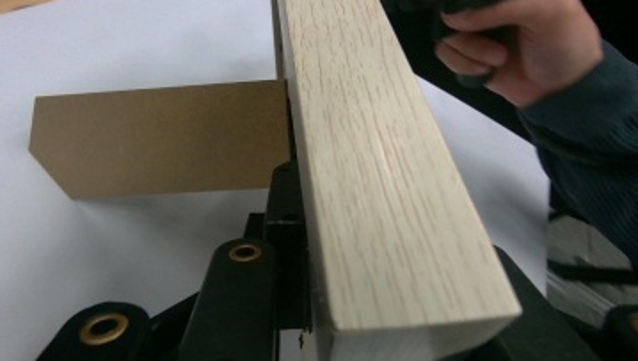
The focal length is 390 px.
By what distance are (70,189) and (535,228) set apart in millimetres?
391

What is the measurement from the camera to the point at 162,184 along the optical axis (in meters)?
0.207

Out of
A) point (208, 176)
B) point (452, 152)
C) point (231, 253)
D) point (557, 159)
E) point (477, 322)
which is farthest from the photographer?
point (452, 152)

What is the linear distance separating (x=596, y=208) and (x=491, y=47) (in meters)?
0.174

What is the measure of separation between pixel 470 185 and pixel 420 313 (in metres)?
0.361

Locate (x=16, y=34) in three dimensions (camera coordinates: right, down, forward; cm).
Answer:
(-24.1, -11.6, 29.4)

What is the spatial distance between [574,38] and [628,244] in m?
0.197

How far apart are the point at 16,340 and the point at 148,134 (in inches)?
4.58

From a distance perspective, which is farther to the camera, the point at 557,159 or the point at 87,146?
the point at 557,159

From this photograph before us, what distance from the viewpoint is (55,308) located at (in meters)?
0.189

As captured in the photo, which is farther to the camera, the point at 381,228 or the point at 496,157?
the point at 496,157

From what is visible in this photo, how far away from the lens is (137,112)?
0.658 ft

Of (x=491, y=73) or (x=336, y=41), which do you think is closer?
(x=336, y=41)

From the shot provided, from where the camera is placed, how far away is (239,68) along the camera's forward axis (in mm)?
373

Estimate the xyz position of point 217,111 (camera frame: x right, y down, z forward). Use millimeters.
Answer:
(-53, -36, 199)

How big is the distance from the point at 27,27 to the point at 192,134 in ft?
0.734

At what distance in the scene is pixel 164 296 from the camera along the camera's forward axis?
0.700 feet

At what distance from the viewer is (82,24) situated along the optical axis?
0.331m

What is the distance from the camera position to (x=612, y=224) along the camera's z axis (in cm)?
32.1

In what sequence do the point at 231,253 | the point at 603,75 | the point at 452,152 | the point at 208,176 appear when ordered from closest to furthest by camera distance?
the point at 231,253, the point at 208,176, the point at 603,75, the point at 452,152

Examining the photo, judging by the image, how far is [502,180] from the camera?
1.352 feet

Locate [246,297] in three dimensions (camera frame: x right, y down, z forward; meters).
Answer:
(-0.012, 0.020, 0.064)

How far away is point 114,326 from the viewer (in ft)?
0.198
